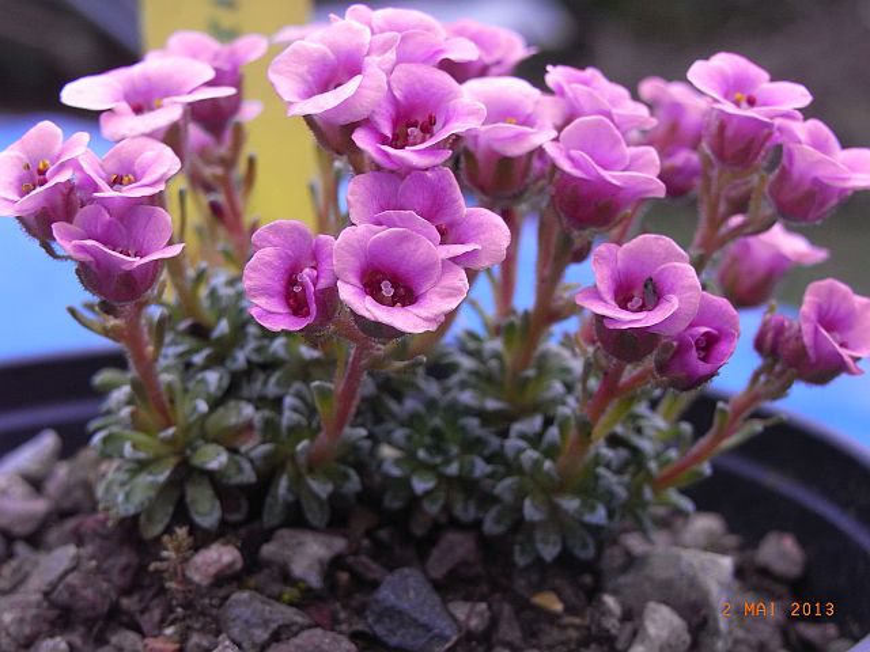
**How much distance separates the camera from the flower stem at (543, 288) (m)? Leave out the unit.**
0.181

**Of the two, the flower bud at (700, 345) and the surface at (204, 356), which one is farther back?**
surface at (204, 356)

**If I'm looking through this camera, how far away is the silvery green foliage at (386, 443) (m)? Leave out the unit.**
0.187

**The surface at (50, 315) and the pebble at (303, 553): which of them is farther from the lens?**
surface at (50, 315)

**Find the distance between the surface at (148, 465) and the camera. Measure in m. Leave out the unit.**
0.180

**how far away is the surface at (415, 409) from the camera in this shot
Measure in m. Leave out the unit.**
0.187

